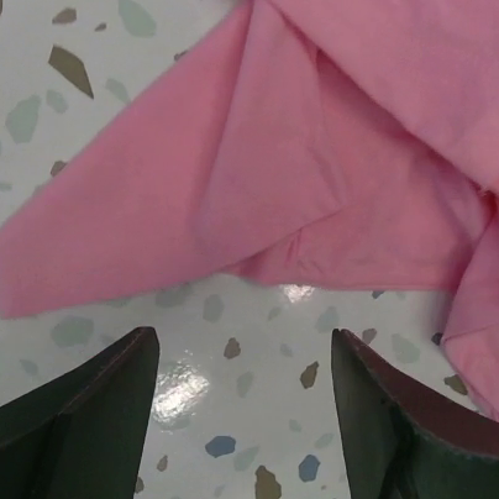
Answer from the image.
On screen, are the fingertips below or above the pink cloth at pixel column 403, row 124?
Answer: Below.
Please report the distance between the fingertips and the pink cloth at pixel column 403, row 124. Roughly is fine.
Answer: 141 mm.
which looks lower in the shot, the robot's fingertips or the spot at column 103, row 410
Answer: The spot at column 103, row 410.
